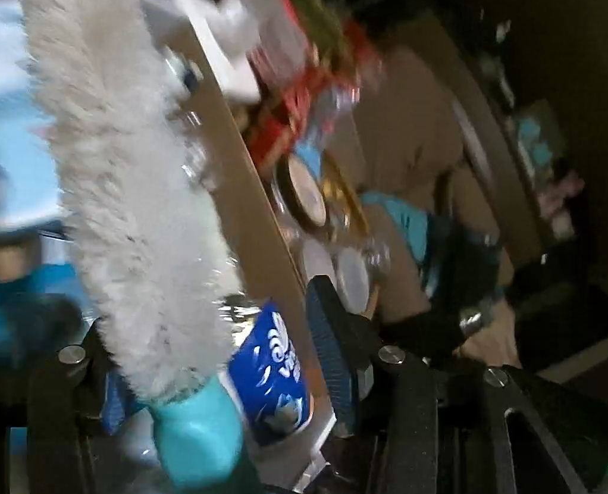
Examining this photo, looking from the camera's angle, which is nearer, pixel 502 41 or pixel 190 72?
pixel 190 72

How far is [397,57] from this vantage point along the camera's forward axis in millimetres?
1469

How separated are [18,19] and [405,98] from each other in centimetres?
157.6

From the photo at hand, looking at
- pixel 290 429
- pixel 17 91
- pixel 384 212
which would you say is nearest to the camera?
pixel 17 91

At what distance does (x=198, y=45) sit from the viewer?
1.000ft

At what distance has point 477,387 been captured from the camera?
7.7 cm

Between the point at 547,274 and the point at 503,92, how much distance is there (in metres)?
1.065

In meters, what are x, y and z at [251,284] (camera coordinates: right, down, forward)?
(-0.044, 0.032, 0.314)

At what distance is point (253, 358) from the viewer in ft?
0.809

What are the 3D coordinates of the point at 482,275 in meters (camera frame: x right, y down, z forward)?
(0.717, 0.132, 1.359)

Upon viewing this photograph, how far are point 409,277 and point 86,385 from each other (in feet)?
4.088

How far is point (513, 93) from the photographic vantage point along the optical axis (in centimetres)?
170.8

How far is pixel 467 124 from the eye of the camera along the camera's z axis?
1682mm

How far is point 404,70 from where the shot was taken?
1480mm

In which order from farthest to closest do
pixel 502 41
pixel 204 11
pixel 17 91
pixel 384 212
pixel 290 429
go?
1. pixel 502 41
2. pixel 384 212
3. pixel 204 11
4. pixel 290 429
5. pixel 17 91

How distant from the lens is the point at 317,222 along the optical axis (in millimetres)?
389

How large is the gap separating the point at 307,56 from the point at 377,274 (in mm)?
311

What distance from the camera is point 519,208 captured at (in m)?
1.724

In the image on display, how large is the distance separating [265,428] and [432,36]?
1952 millimetres

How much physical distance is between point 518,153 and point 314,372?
1.908 meters

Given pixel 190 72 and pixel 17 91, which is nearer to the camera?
pixel 17 91

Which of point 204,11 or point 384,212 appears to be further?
point 384,212

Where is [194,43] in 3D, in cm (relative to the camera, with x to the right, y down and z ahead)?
(-10.0, -19.5, 30.5)
